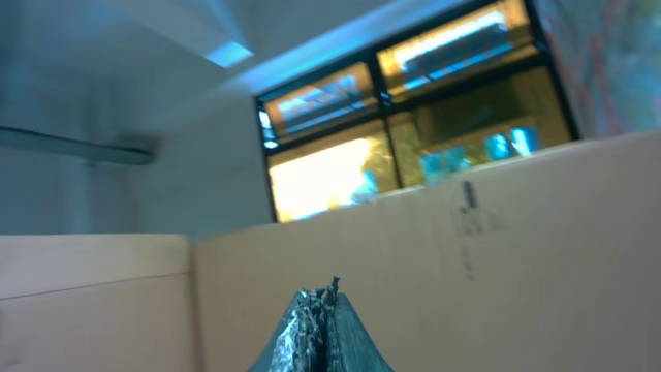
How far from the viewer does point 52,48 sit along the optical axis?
2862 millimetres

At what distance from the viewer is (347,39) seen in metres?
2.720

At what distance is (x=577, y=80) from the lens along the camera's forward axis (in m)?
1.962

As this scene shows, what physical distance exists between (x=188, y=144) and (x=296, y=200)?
1.400 metres

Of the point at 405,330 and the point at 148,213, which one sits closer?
the point at 405,330

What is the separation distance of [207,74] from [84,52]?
42.85 inches

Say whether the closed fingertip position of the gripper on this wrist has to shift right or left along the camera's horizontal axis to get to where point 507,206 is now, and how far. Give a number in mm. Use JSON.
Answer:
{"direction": "right", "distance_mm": 403}

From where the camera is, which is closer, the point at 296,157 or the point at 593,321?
the point at 593,321

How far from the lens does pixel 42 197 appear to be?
329.7cm

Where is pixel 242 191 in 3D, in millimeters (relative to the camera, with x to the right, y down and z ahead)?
(-836, 73, 3286)

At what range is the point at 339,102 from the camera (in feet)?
9.975

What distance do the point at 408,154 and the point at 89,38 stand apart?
288.8 cm

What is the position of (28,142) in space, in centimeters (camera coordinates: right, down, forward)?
(-263.3, -37.1, 292.1)

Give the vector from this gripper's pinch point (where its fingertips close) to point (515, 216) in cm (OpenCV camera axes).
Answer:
(41.7, 3.7, 64.3)

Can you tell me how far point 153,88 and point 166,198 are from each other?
1172mm

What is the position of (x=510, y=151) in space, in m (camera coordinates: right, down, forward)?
(1.366, -0.245, 2.487)

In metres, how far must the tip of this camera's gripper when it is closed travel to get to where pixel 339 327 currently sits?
0.025

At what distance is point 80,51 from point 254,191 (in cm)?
197.4

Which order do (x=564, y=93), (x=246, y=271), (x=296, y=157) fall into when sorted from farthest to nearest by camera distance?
(x=296, y=157) → (x=564, y=93) → (x=246, y=271)

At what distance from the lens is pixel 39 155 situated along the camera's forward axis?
3371mm

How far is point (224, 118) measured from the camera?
3.400 meters

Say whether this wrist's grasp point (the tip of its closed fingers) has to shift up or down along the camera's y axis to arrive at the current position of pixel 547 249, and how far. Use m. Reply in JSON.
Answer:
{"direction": "down", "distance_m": 0.104}

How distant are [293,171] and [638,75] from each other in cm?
246.3

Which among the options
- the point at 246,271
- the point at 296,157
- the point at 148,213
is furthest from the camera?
the point at 148,213

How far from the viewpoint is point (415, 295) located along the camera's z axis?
0.828m

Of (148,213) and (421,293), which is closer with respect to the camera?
(421,293)

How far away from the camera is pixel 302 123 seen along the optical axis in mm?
3182
